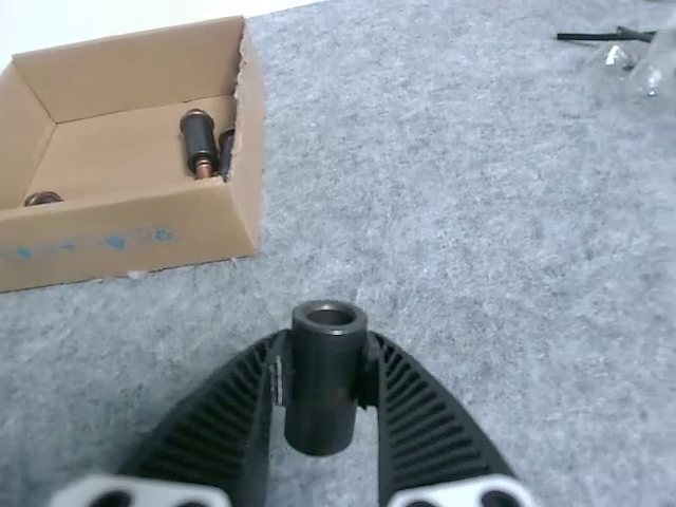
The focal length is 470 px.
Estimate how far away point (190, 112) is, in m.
0.289
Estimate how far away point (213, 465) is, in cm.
8.0
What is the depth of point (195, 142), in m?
0.274
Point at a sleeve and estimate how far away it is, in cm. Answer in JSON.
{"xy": [322, 386], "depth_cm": 12.2}
